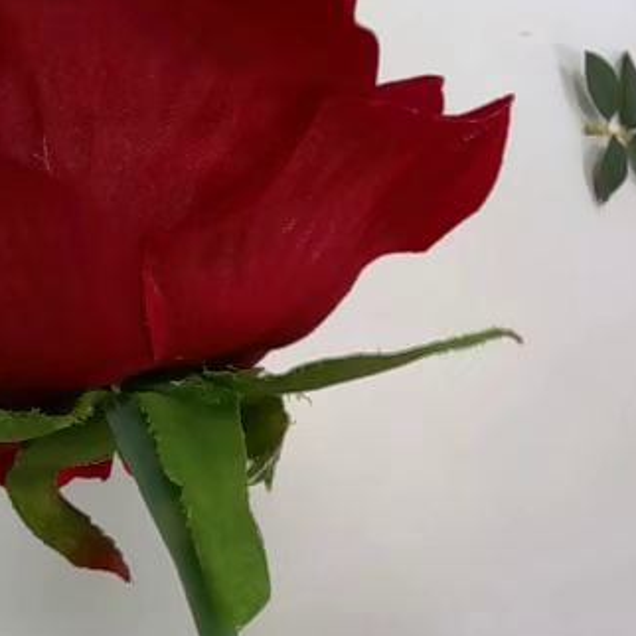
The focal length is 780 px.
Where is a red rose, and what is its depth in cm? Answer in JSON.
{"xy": [26, 97], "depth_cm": 8.6}
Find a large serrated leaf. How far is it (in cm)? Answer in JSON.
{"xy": [204, 453], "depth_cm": 9.3}
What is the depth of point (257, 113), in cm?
9.2
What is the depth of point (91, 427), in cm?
9.8
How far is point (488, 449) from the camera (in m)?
0.37
